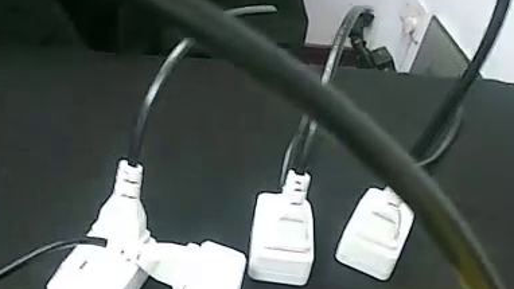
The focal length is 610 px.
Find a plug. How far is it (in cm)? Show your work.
Location: (373, 241)
Edges: (349, 218), (404, 243)
Span in the image = sqrt((404 - 349)^2 + (243 - 218)^2) = 60 px
Actual span: about 3.1 cm
Distance from the camera = focal length * actual span / span in the image = 610 * 3.1 / 60 = 31.5 cm
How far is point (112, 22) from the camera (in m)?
0.471
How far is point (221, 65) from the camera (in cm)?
43.5
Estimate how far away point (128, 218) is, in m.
0.268
